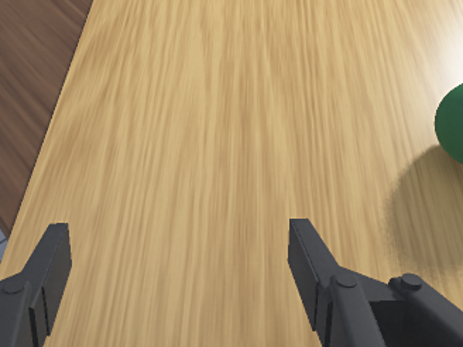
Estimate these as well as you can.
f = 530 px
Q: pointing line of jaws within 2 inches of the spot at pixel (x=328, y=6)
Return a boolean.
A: False
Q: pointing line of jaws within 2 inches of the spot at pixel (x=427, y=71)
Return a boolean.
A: False
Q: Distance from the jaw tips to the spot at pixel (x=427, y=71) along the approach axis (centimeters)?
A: Approximately 12.0 centimeters.
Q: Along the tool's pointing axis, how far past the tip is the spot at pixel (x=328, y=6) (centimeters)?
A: Approximately 17.1 centimeters.
